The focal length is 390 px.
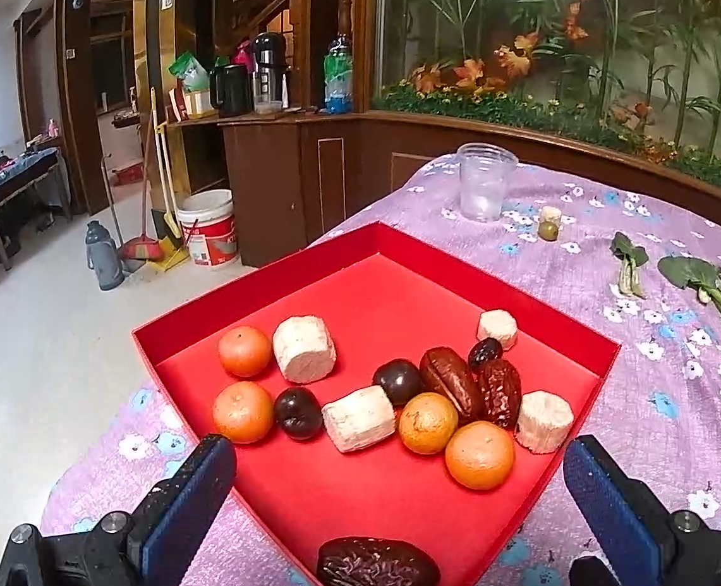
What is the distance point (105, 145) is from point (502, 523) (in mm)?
4534

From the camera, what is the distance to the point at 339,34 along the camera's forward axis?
136.7cm

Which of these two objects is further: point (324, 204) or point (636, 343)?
point (324, 204)

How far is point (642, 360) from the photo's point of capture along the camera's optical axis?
25.1cm

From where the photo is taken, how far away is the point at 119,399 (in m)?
1.188

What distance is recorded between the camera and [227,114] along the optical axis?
151.5cm

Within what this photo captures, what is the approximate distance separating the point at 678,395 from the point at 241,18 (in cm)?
231.7

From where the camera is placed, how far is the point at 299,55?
1.410 meters

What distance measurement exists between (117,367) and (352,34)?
1588 mm

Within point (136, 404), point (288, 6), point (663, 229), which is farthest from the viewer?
point (288, 6)

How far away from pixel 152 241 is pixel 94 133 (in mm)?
1754

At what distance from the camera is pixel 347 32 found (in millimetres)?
1307

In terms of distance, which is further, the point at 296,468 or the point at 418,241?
the point at 418,241

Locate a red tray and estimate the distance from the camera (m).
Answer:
[339,277], 0.336 m

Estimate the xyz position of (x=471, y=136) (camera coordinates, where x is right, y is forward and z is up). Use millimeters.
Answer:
(387, 1282, 572)

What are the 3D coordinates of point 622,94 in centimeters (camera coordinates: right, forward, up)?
(89.6, 101.6, 73.6)

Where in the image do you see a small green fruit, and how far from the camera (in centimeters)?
[549,229], 42.0 centimeters

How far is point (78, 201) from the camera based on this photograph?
9.424ft

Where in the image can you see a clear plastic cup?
[486, 182]

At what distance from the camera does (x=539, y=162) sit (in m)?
1.213
